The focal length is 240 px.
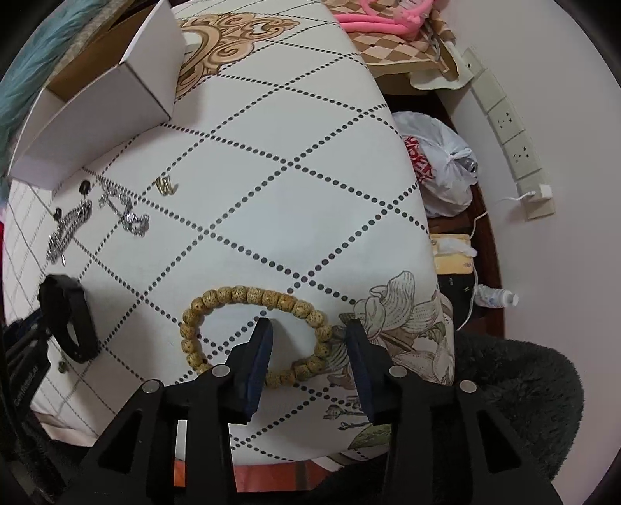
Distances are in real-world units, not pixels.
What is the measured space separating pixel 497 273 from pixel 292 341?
63.5cm

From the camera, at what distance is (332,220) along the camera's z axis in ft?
0.437

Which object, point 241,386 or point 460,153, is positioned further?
point 460,153

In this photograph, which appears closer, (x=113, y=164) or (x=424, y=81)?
(x=113, y=164)

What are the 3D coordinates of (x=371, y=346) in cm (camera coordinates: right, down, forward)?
(2.6, 3.9, 9.3)

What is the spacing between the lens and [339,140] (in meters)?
0.139

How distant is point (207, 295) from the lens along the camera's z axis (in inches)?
4.92

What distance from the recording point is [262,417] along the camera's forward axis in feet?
0.393

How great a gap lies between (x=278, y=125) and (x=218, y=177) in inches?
2.02

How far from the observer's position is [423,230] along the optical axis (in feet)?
0.438

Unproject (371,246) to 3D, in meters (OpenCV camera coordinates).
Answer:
(0.034, -0.003, 0.132)

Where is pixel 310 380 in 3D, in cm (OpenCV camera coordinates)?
(0.0, 7.3, 12.4)

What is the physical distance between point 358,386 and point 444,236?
20.55 inches

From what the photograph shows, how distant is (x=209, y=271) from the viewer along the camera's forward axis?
0.425 feet

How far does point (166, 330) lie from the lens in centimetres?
12.5

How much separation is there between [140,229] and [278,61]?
6.48 inches

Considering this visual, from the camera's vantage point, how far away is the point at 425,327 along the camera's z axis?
0.126m

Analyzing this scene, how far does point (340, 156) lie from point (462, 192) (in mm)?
489

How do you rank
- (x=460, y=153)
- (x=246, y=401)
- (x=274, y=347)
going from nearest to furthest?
(x=246, y=401), (x=274, y=347), (x=460, y=153)

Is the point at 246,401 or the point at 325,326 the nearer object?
the point at 246,401

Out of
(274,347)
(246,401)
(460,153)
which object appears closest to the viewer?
(246,401)

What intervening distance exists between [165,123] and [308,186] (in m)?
0.127

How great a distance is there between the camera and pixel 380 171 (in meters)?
0.136
